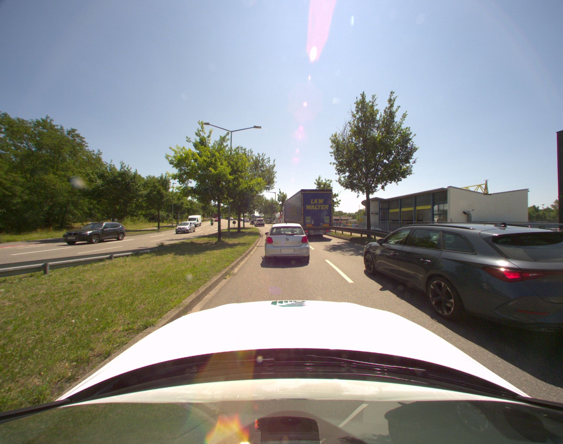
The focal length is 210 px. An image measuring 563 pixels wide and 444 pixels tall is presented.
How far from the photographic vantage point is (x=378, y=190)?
13712 millimetres

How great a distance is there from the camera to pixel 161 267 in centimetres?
659

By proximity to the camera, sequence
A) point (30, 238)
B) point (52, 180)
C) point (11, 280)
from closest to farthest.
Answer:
point (11, 280) → point (30, 238) → point (52, 180)

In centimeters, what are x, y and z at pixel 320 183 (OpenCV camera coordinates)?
(426, -447, 2559)

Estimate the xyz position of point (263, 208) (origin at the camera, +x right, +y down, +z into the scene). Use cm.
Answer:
(-653, -346, 6184)

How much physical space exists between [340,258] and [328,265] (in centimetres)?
151

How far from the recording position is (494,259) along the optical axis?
2629 millimetres

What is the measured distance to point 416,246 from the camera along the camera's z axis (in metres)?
4.08

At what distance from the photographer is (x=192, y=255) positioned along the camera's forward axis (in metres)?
9.11

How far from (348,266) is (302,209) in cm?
1022

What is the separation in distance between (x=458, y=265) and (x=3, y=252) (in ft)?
67.7

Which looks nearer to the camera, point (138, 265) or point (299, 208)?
point (138, 265)

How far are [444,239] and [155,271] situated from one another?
6989 mm

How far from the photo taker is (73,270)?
639cm

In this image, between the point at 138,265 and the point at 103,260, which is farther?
the point at 103,260

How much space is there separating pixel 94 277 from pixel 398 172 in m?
14.7

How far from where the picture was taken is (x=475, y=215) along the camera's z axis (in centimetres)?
2499

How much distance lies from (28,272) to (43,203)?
29.1 meters

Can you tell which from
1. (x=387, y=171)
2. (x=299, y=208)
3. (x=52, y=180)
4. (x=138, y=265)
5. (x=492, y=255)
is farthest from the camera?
(x=52, y=180)

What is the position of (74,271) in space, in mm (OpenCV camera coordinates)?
(-6170, 1482, 6162)

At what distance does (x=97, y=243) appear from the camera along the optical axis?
1648cm

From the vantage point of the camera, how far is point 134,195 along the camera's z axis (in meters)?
25.5

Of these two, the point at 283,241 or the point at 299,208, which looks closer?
the point at 283,241
